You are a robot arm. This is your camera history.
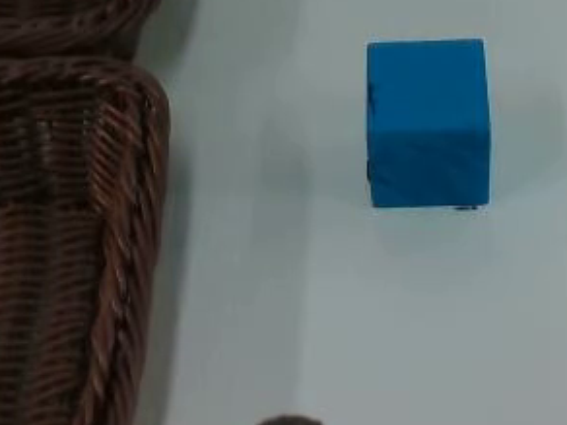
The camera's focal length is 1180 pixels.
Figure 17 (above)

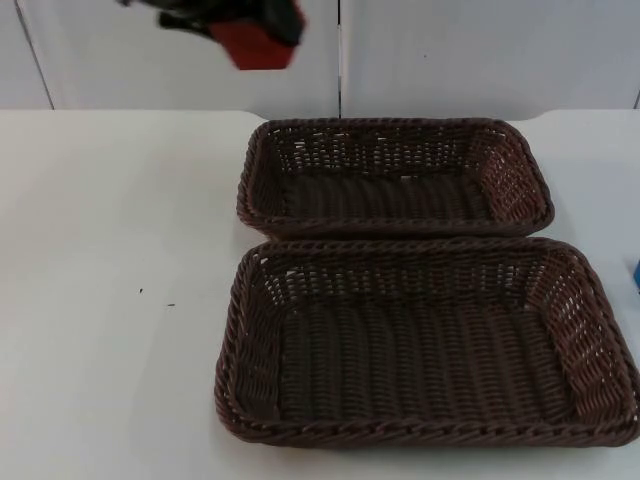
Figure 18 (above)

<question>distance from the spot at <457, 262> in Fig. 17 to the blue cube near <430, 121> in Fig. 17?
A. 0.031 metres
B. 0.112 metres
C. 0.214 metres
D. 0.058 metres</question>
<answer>D</answer>
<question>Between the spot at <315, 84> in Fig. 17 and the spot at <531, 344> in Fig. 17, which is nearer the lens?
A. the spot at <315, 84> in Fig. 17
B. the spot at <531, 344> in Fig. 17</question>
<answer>B</answer>
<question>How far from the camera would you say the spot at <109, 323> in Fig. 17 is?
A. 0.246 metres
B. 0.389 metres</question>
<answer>B</answer>
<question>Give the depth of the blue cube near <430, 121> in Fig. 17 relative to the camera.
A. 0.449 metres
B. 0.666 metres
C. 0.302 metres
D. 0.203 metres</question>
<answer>A</answer>
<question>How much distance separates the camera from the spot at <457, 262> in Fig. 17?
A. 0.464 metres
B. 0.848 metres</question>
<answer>A</answer>
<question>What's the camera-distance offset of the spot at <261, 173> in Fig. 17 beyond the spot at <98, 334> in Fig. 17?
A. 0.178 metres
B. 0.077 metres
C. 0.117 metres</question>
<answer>C</answer>
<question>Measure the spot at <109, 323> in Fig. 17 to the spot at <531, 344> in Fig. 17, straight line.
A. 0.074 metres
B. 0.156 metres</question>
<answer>B</answer>
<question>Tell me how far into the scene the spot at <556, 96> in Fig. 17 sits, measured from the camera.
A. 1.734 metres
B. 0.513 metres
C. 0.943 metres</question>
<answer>B</answer>
